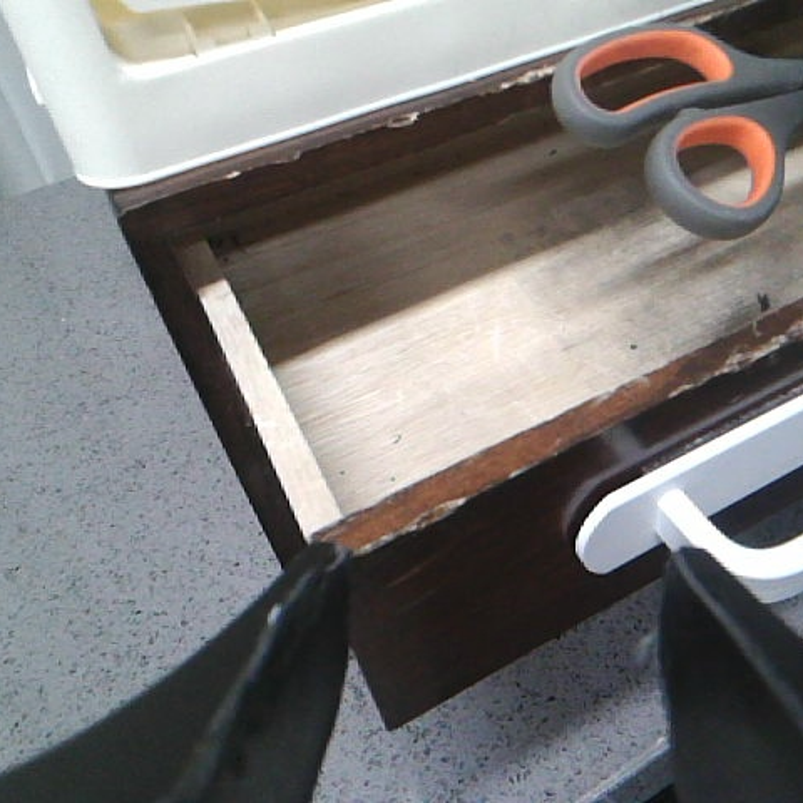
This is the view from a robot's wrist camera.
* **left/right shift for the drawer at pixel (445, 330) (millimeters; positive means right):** -19
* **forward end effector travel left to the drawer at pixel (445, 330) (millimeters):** 195
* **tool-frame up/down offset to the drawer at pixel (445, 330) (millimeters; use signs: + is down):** 22
